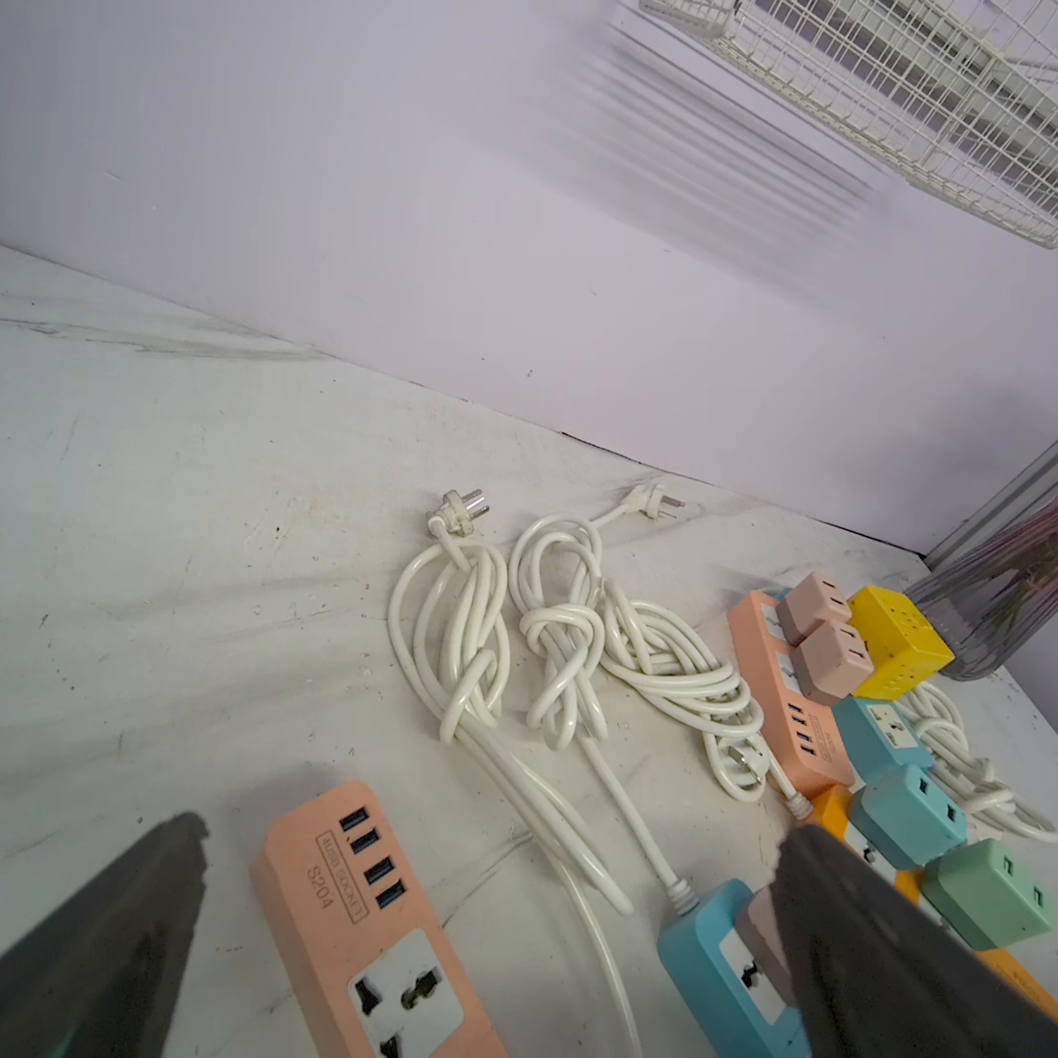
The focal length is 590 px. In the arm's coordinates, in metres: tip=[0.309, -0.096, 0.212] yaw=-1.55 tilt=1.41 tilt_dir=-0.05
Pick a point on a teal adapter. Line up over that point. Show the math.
Teal adapter: at (908, 817)
Going straight down, the gripper lands: below the image
Error right in the image ≈ 0.318 m
Error up in the image ≈ 0.134 m
Image right, in the arm's axes = (cos(yaw), sin(yaw)) = (cos(-1.55), sin(-1.55)) = (0.021, -1.000)
Image up, in the arm's axes = (-sin(yaw), cos(yaw)) = (1.000, 0.021)
Move = error right · image right + error up · image up = 0.318 · (0.021, -1.000) + 0.134 · (1.000, 0.021) = (0.141, -0.315) m
New position = tip + move = (0.309, -0.096) + (0.141, -0.315) = (0.450, -0.411) m
Length of the move = √(0.141² + (-0.315)²) = 0.345 m
Already lined up (within 0.02 m)? 0.345 ≥ 0.02, so no
